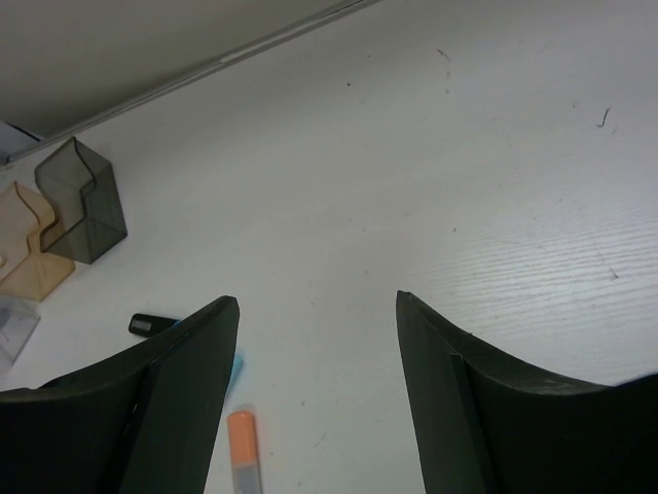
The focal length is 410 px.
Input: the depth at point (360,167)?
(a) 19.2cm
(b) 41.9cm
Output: b
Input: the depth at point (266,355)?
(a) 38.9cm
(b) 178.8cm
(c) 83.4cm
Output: a
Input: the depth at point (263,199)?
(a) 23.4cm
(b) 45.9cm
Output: b
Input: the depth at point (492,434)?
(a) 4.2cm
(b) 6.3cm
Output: b
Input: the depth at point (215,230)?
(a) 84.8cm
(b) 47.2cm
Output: b
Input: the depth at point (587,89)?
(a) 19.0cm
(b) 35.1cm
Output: b
